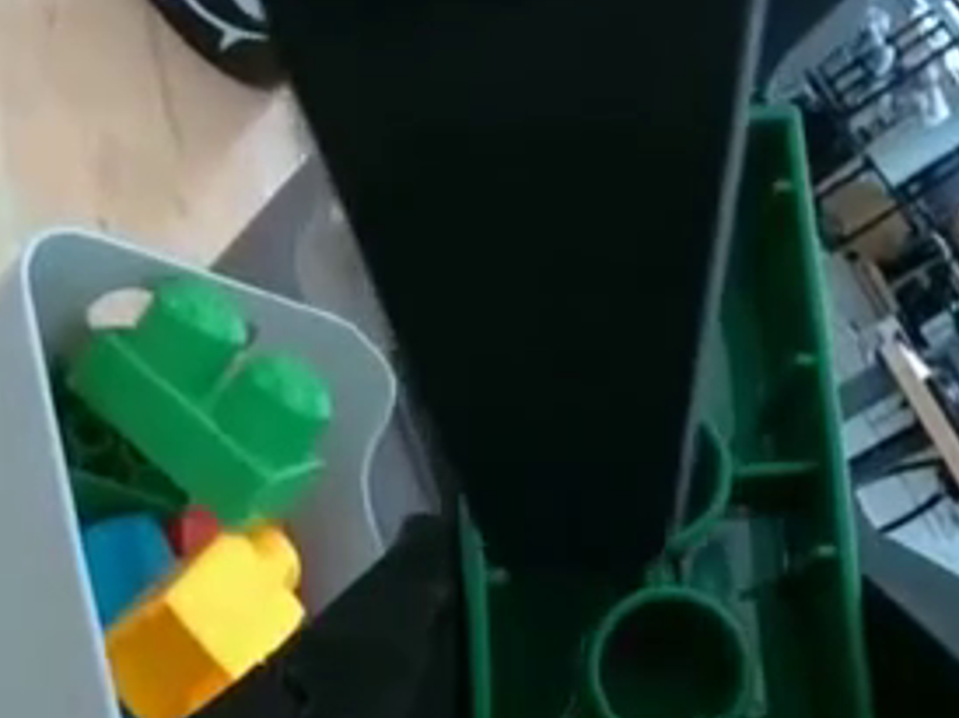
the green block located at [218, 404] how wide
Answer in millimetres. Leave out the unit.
39
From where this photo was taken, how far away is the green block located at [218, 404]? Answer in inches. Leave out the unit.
11.7
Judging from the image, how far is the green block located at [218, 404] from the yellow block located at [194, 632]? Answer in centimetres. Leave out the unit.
6.3
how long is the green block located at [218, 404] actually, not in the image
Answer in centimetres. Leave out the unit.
6.2
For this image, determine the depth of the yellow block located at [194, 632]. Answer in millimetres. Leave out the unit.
260
